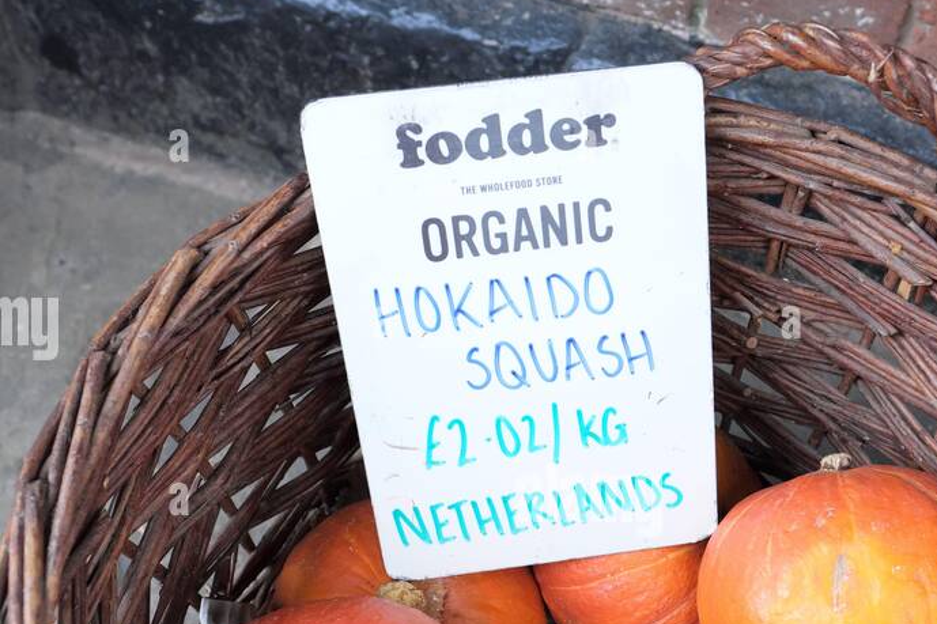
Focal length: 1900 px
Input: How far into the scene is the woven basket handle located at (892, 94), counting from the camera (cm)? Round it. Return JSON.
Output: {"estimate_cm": 82}
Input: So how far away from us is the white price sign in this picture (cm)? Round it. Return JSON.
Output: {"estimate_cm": 87}
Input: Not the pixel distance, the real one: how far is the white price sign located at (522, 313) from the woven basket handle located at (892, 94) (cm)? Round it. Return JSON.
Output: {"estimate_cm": 19}
